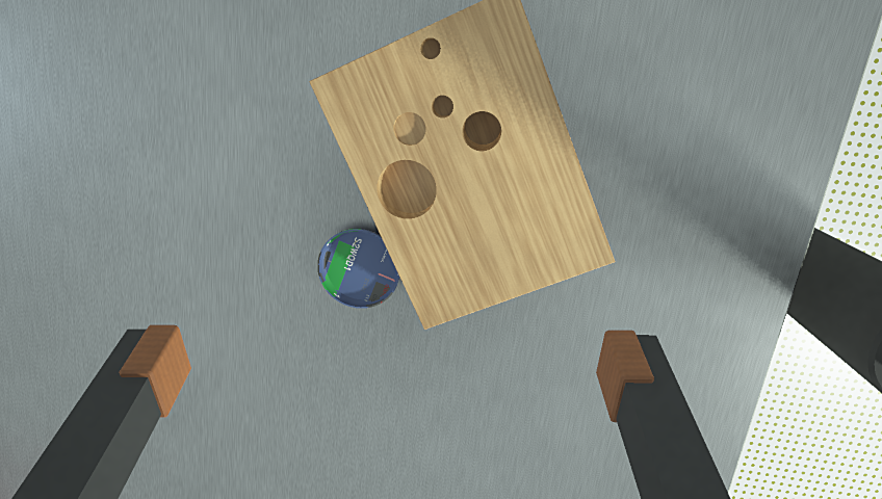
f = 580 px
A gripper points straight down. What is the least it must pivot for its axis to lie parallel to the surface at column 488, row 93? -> 90°
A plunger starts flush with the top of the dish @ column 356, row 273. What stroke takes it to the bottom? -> 0.3 inches
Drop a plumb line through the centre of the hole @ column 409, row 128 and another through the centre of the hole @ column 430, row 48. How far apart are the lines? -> 2.1 inches
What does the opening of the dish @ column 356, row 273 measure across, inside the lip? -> 2.6 inches
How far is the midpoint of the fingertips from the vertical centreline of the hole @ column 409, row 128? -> 1.6 inches
